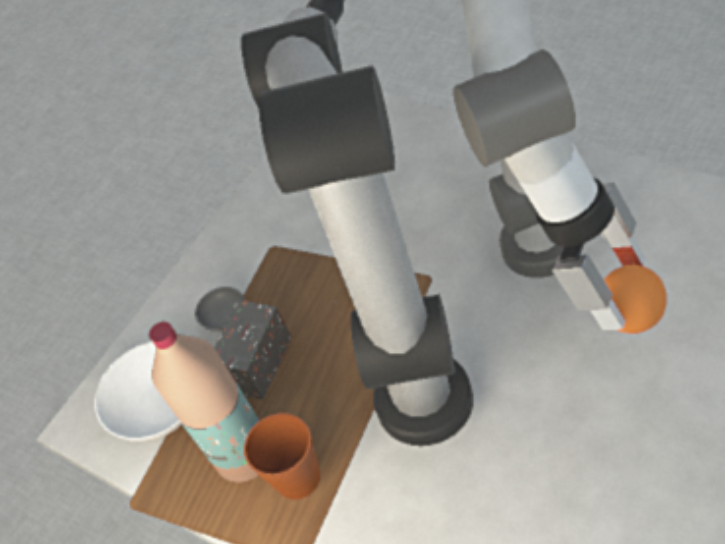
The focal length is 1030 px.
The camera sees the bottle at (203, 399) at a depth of 1.25 meters.
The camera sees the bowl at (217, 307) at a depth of 1.62 meters.
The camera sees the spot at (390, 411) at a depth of 1.39 meters.
